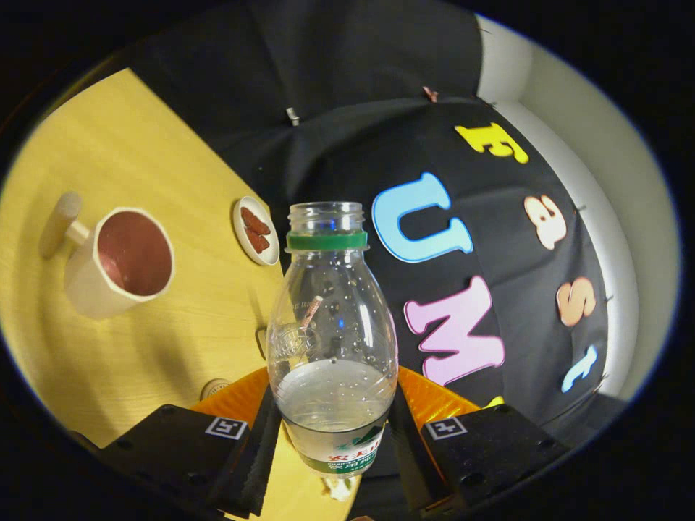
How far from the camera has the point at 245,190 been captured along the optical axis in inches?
27.75

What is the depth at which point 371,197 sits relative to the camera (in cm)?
78.8

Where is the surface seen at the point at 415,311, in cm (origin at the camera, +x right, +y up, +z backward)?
(19.7, -16.8, -65.4)

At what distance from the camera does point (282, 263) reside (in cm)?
75.7

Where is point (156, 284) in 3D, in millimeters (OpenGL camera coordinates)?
(-162, -22, -152)

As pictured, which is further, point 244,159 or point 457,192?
point 244,159

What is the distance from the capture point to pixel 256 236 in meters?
0.61

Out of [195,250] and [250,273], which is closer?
[195,250]

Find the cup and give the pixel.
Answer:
[119,264]

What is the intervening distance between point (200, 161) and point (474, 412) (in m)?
0.70

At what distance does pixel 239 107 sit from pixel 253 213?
0.62 m

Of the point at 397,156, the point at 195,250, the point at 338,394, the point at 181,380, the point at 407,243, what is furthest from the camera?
the point at 397,156

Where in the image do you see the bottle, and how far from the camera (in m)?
(331, 318), 0.091 m

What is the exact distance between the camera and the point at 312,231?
0.308ft

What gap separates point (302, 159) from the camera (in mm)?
899

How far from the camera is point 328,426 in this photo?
0.09m

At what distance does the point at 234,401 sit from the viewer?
85 mm

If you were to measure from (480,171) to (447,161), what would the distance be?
0.14 m

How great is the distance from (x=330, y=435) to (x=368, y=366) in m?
0.05
